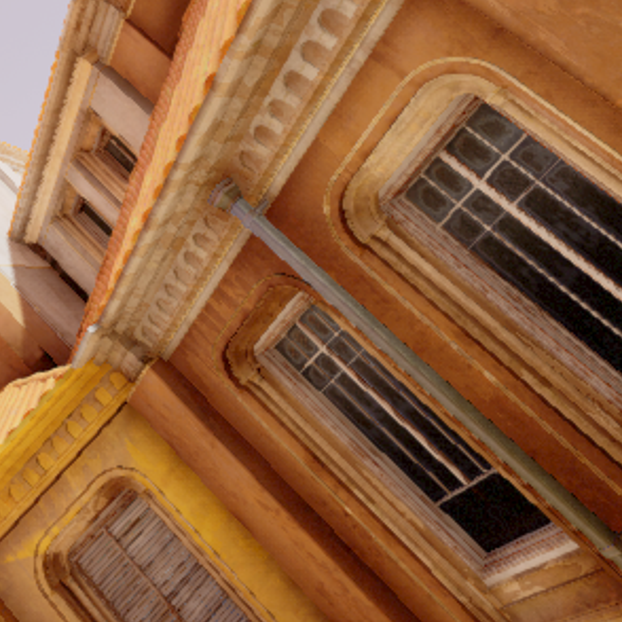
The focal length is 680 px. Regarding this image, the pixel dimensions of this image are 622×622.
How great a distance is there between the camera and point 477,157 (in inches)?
188

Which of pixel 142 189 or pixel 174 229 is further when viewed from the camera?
pixel 142 189

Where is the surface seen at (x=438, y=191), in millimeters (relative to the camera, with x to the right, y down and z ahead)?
(890, -890, 5045)

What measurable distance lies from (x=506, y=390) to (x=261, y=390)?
7.93 ft

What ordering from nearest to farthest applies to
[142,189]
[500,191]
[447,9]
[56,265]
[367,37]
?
[447,9] → [367,37] → [500,191] → [142,189] → [56,265]

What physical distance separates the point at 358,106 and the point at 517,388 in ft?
7.20

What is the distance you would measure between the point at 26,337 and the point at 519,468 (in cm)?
713

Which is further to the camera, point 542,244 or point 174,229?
point 174,229

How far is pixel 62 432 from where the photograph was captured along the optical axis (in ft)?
23.8

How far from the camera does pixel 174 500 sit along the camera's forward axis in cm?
739

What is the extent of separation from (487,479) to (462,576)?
0.95 meters

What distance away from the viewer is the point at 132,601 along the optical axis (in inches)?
305

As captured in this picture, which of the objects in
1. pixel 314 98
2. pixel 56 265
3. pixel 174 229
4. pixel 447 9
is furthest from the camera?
pixel 56 265

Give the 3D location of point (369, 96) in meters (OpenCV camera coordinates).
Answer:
(0.37, -1.42, 4.40)

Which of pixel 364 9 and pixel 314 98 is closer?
pixel 364 9

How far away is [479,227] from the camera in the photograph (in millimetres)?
5047

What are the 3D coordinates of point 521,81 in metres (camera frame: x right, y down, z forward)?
(1.16, -1.32, 3.93)

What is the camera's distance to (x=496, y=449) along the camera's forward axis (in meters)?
5.14

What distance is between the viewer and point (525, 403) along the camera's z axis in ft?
16.7

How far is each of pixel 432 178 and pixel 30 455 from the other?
519 cm

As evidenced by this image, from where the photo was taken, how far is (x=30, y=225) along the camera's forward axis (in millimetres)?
11859

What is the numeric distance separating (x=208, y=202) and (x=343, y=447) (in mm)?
2729

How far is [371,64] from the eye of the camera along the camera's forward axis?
428 centimetres
